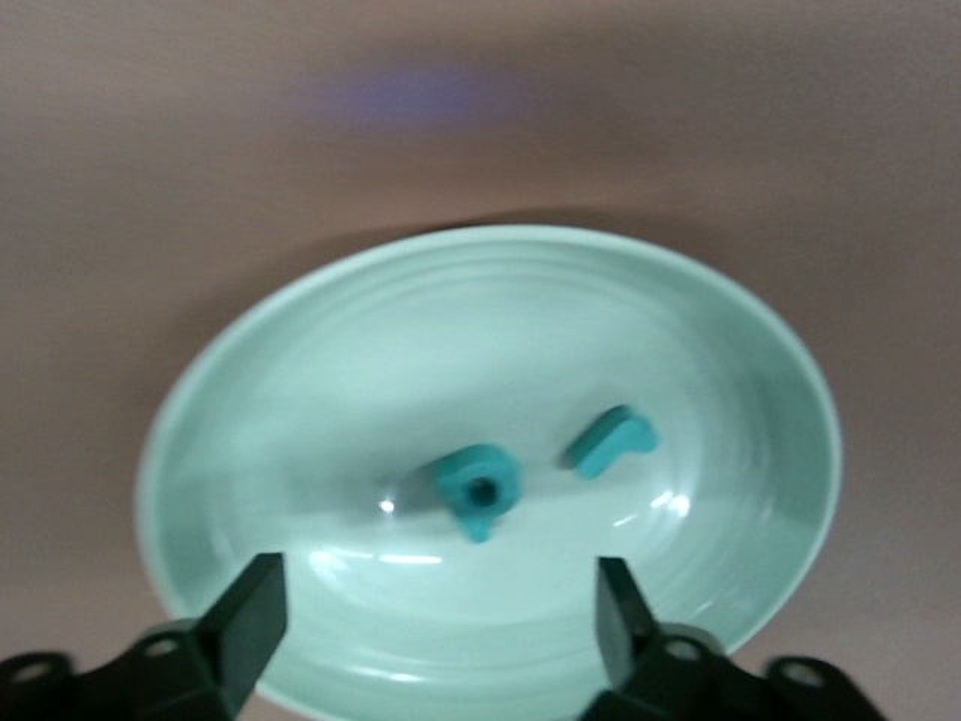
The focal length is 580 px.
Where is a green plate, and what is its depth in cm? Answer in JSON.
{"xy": [302, 377], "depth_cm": 16.1}
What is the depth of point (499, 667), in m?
0.225
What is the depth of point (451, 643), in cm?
22.1
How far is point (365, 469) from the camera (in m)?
0.181
